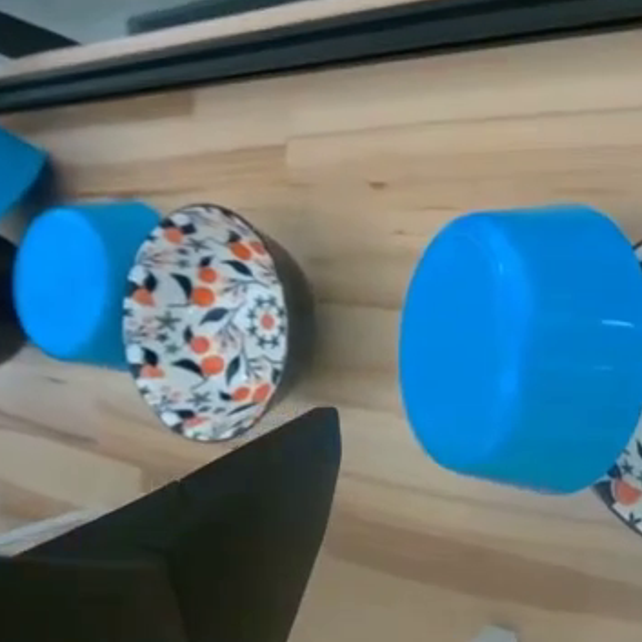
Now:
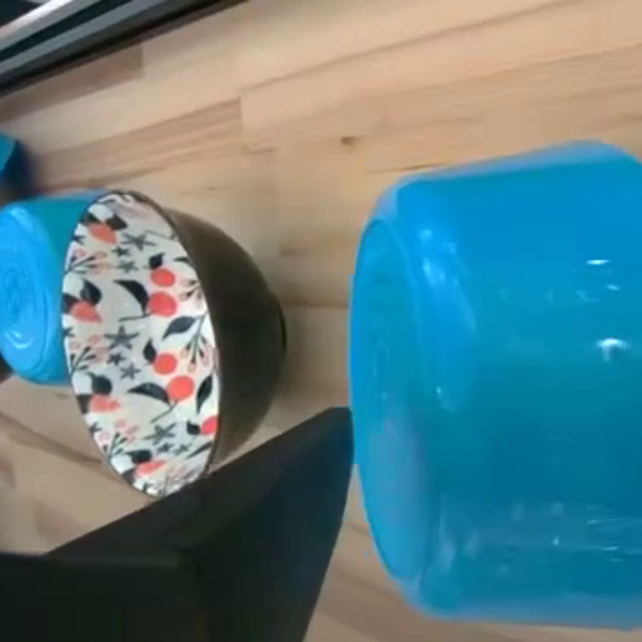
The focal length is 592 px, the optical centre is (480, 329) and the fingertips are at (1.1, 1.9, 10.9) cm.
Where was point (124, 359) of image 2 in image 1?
[168, 338]
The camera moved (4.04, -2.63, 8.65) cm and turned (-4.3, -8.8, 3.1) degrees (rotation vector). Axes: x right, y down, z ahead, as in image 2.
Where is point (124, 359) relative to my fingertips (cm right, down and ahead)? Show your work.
In image 1: (168, 338)
Lens distortion: small
Without the rotation = (168, 338) rotated by (4.3, 8.8, -3.1) degrees = (276, 308)
Parallax in x = 276 - 124 = 152 px
Pixels from centre = 276 - 480 = -204 px
Depth = (focal length * move right - pixels from centre * move ahead) / parallax = (592 * 4.04 - (-204) * 8.65) / 152 = (2391.68 - (-1764.6)) / 152 = 4156.28 / 152 = 27.3 cm
Right of the camera ≈ -16.6 cm
Down from the camera ≈ 1.4 cm
Offset = (right, down, depth) - fingertips = (-16.6, 1.4, 27.3) - (1.1, 1.9, 10.9) = (-17.7, -0.5, 16.4) cm
Between the fingers? no
